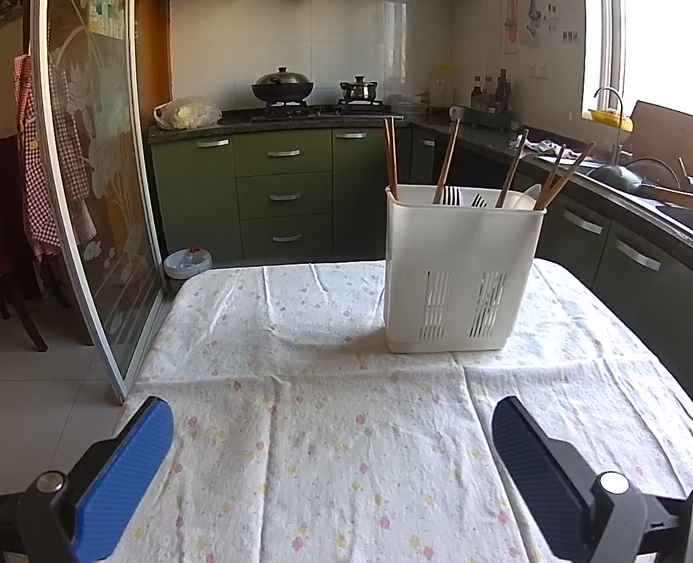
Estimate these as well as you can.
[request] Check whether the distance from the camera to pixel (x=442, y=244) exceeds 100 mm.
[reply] Yes
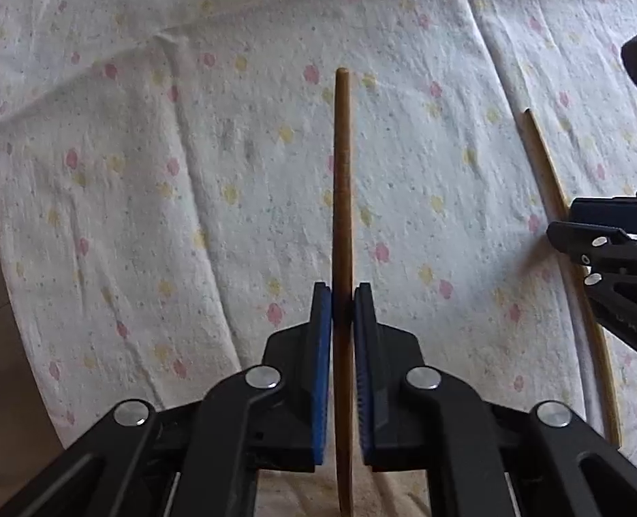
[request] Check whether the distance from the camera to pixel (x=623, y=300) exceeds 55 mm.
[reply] Yes
